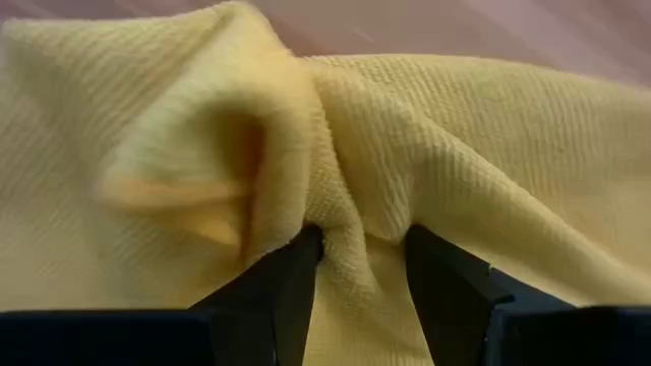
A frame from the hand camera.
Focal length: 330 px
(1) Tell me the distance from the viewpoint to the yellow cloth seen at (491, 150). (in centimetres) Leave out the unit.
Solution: 10.0
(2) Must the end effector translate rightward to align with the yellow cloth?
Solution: yep
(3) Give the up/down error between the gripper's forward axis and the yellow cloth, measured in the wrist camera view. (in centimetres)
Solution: up by 3.0
